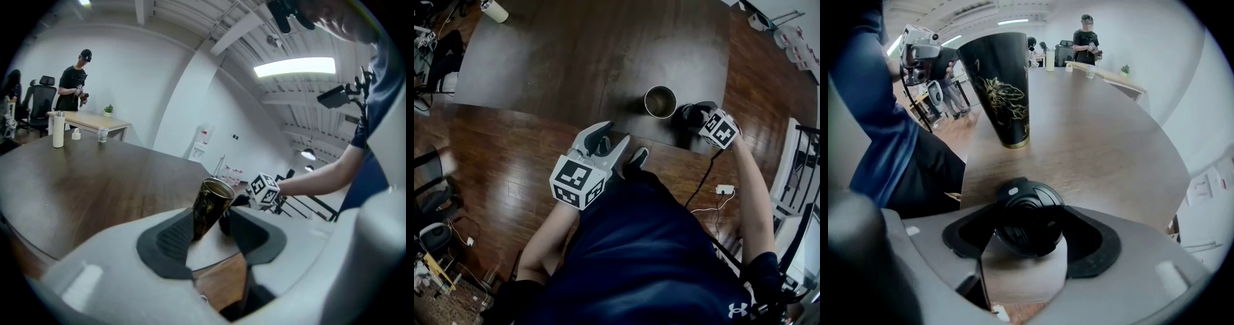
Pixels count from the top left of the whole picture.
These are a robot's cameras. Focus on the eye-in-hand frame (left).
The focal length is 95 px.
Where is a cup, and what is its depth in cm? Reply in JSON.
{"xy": [209, 206], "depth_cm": 20.1}
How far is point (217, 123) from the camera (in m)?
2.101
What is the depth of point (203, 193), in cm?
20.7
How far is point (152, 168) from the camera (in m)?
0.477
